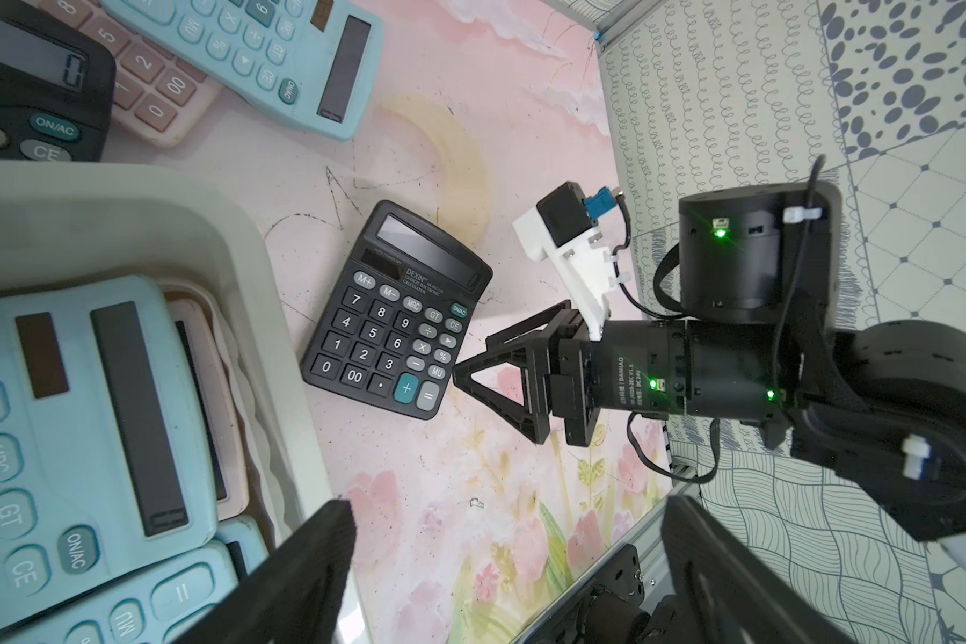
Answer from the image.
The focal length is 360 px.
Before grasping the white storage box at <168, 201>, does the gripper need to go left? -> Yes
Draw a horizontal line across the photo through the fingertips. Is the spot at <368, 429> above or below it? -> In the photo, the spot at <368, 429> is above the fingertips.
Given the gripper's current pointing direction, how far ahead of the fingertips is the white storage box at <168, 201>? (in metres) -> Close to 0.067 m.
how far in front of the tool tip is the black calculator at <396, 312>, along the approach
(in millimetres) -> Looks like 210 mm.
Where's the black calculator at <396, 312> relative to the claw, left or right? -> Left for the black calculator at <396, 312>.
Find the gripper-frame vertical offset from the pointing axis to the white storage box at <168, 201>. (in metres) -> The gripper should go 0.064 m up.
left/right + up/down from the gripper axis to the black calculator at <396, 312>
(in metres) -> It's 0.094 m left and 0.049 m down.
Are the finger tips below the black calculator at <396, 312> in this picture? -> Yes.
